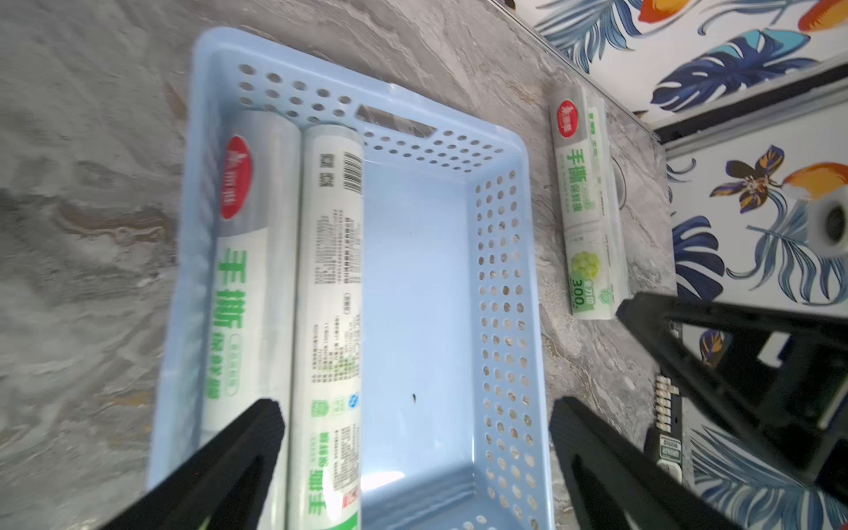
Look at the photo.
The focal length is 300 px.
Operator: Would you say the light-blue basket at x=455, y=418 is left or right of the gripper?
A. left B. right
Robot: B. right
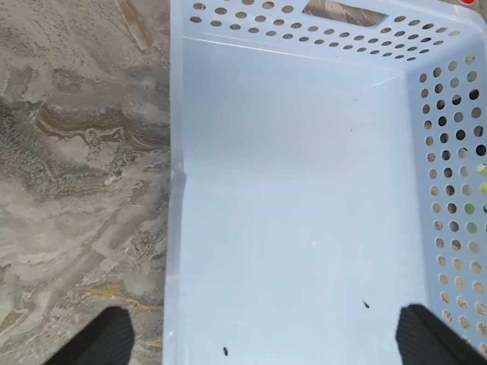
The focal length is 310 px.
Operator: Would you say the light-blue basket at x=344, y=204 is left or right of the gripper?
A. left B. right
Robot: B. right
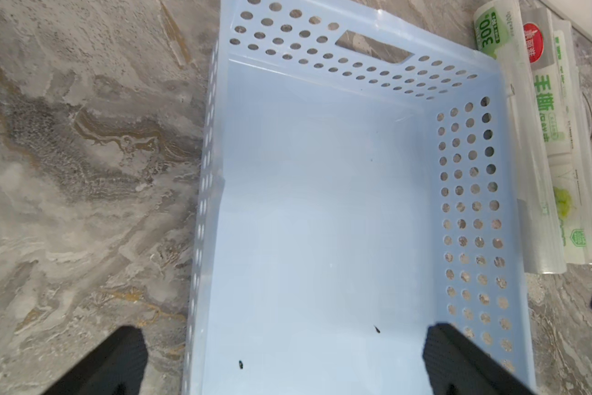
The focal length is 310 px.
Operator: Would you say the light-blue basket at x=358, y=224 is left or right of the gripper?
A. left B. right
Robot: B. right
